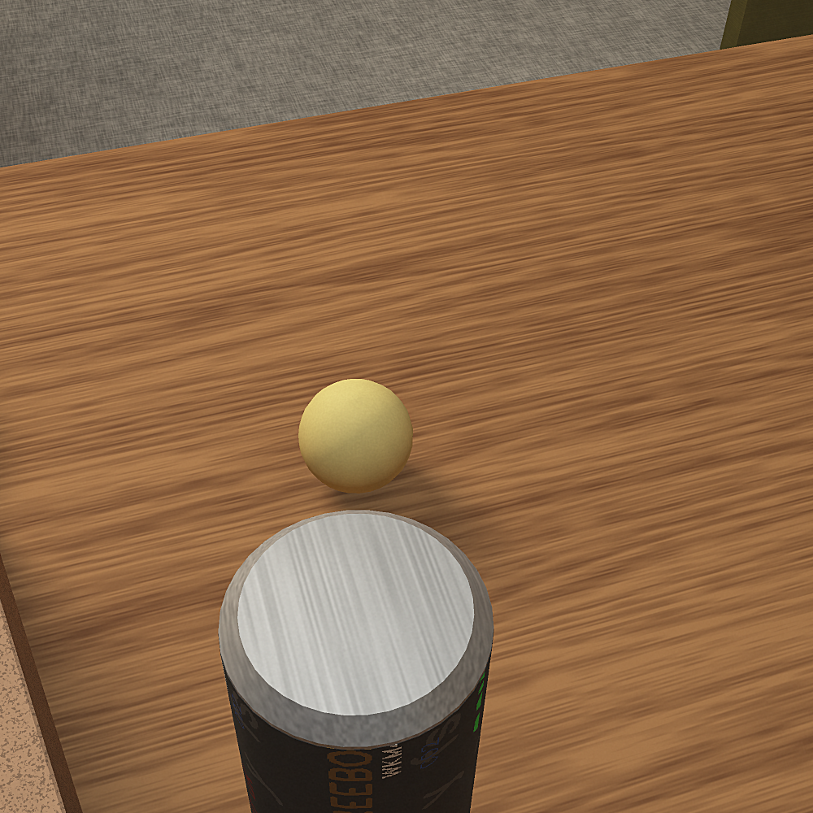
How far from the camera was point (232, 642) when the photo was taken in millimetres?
215

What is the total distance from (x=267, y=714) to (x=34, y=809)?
0.280ft

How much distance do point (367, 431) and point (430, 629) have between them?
0.169 meters

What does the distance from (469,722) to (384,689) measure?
0.077 ft

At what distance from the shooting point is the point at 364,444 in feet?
1.251

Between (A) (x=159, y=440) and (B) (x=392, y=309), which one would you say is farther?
(B) (x=392, y=309)

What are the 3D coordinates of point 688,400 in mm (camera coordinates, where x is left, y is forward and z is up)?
(-108, 442, 2)

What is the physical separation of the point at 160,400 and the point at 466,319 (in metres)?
0.127

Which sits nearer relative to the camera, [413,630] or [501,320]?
[413,630]

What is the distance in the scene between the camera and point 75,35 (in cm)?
218.8

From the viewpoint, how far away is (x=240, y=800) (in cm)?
33.2

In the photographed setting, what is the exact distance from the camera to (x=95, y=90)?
206.0 cm

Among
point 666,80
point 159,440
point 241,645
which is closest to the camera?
point 241,645

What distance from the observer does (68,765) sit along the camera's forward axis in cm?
33.8

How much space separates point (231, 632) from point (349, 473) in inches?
6.68

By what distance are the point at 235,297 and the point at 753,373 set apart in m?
0.211

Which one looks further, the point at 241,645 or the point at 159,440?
the point at 159,440

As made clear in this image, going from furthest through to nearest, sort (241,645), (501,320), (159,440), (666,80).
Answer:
(666,80) > (501,320) > (159,440) > (241,645)

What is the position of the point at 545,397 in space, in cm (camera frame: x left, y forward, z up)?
(-5.3, 44.2, 0.4)

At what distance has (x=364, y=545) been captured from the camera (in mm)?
229

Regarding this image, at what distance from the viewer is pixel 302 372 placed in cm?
44.9

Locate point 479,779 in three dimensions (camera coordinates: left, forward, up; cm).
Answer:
(-2.1, 33.7, -10.9)

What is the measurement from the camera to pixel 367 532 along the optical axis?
0.232 metres
